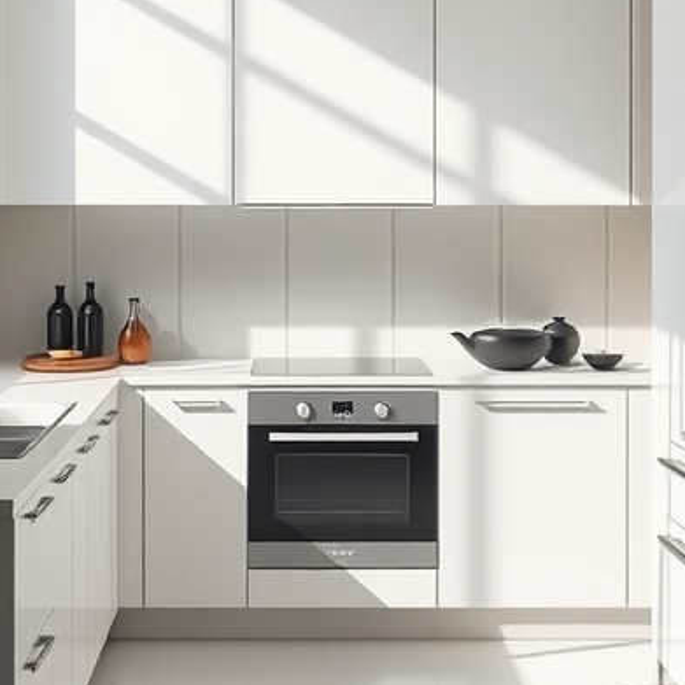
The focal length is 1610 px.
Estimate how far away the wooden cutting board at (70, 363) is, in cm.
542.6
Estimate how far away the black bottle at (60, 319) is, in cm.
566.4
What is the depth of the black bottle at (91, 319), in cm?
566.4
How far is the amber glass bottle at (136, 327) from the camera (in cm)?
561.7
